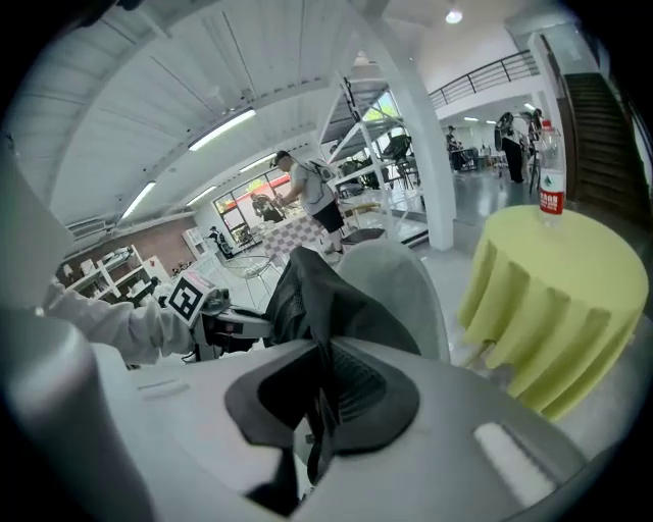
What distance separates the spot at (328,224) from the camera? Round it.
189 cm.
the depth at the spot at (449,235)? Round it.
137 cm.
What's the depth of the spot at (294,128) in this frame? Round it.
312 cm.
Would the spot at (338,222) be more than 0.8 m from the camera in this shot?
Yep.
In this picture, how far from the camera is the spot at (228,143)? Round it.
242 cm.
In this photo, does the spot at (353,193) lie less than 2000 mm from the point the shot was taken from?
Nope.
